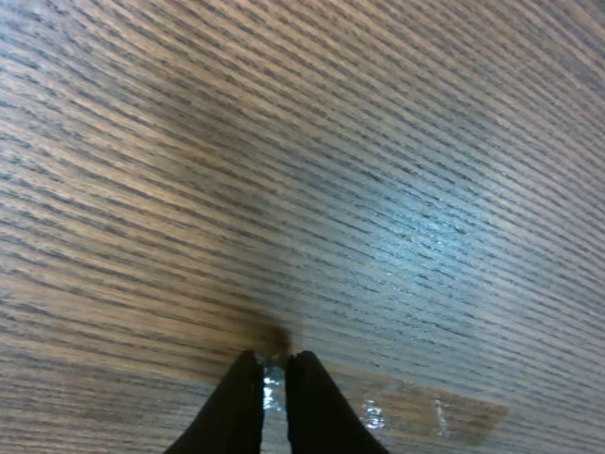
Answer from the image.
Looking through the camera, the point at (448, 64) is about 0.087 meters away.
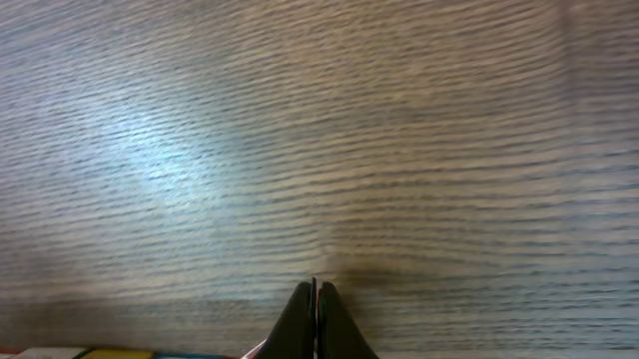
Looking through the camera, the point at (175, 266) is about 0.121 meters away.
